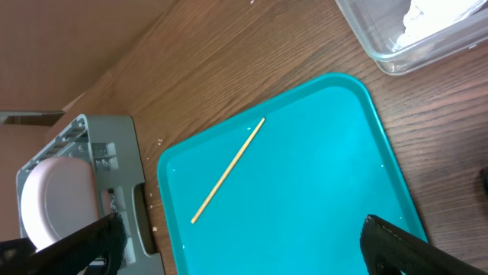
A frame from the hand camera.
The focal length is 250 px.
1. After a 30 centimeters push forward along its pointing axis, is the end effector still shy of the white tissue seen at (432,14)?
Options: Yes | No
No
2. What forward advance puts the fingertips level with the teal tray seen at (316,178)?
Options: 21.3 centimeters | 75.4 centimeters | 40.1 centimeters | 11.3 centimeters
21.3 centimeters
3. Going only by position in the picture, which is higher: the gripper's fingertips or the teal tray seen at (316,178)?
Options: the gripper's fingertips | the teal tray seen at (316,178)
the teal tray seen at (316,178)
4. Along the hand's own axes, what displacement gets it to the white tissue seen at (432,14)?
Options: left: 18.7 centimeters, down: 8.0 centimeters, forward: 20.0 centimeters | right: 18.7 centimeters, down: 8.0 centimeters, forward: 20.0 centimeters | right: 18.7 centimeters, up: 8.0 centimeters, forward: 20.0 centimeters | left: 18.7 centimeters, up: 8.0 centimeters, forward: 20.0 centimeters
right: 18.7 centimeters, up: 8.0 centimeters, forward: 20.0 centimeters
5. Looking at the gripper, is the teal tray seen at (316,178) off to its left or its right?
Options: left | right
right
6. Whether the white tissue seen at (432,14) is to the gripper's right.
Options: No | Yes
Yes
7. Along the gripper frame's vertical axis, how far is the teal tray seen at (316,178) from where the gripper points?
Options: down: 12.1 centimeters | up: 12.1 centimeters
down: 12.1 centimeters
